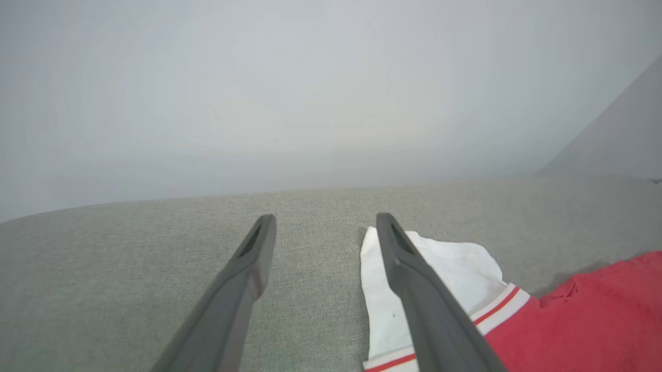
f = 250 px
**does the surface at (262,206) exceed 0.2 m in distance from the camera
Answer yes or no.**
Yes.

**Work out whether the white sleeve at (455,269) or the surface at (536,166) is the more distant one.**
The surface at (536,166).

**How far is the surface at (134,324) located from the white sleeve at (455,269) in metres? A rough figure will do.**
0.30 m.

